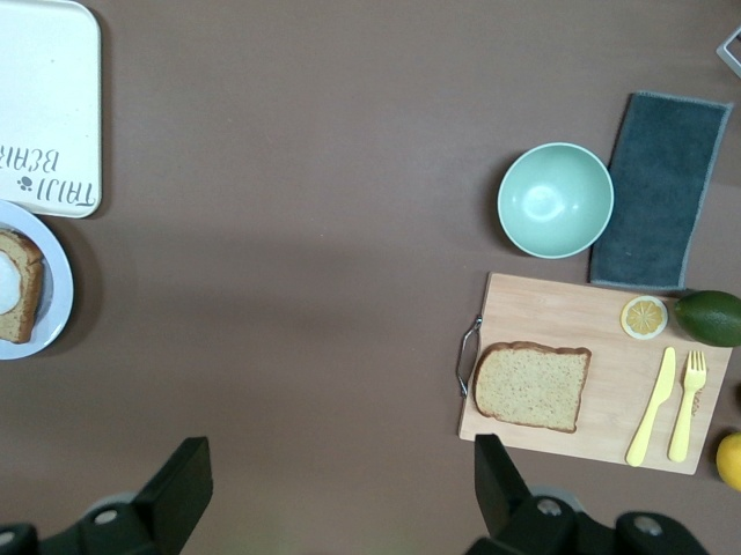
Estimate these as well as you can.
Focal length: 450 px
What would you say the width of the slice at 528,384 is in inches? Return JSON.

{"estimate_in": 5.4}

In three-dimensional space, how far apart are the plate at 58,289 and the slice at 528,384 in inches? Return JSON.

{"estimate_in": 25.1}

